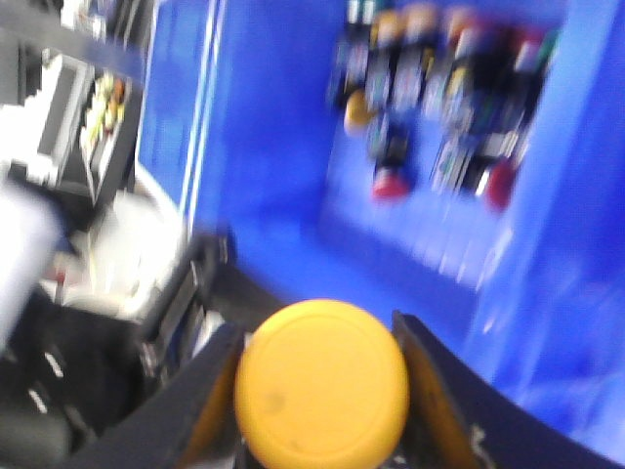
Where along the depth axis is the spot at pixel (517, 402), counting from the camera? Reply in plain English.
The camera is 7.6 inches from the spot at pixel (517, 402).
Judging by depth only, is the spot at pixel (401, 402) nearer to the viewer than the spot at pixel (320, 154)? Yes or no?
Yes
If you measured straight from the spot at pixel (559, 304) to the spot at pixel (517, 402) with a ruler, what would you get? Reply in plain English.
Roughly 1.7 inches in a straight line.
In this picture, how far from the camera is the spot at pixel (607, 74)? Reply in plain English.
About 6.2 inches from the camera.
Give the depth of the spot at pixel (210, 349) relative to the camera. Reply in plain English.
3.8 inches.
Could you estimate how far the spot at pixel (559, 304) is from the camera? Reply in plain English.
About 7.4 inches from the camera.
